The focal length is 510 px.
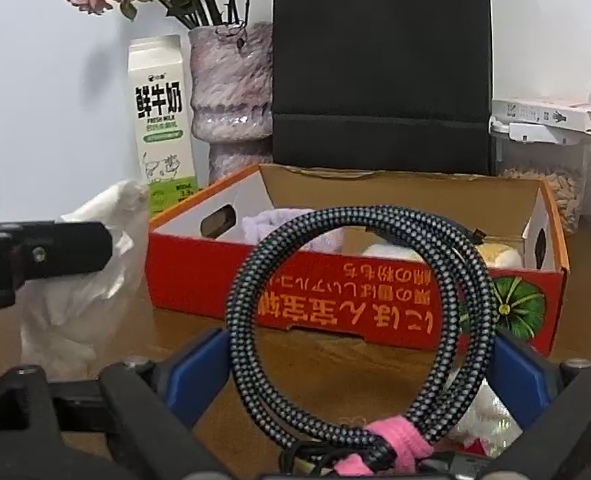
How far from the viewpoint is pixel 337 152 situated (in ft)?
1.891

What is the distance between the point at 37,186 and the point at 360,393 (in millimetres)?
958

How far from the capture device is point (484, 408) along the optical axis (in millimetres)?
204

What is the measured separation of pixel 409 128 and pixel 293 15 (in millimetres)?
189

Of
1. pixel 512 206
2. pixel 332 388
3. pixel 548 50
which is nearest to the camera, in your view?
pixel 332 388

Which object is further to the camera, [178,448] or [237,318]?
[237,318]

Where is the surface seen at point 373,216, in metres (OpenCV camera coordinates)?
(0.024, -0.007, 0.153)

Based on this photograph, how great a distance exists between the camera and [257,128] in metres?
0.612

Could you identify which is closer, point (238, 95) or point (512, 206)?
point (512, 206)

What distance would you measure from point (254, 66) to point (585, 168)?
400mm

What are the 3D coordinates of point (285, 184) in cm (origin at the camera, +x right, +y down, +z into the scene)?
(-1.2, -6.4, 59.0)

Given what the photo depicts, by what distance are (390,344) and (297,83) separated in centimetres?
34.3

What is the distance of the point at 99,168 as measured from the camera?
2.997 ft

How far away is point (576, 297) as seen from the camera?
0.387 metres

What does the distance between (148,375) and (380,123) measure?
485mm

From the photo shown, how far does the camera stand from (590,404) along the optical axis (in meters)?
0.072

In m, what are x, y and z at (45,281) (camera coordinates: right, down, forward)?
(-0.087, 0.015, 0.161)

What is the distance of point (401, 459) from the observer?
0.348 feet

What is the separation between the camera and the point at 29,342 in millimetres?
171

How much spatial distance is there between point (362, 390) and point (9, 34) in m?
1.049

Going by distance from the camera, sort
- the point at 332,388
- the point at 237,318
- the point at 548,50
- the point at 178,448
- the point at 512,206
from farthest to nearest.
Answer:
the point at 548,50, the point at 512,206, the point at 332,388, the point at 237,318, the point at 178,448

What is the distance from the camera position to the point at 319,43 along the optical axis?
0.545 metres
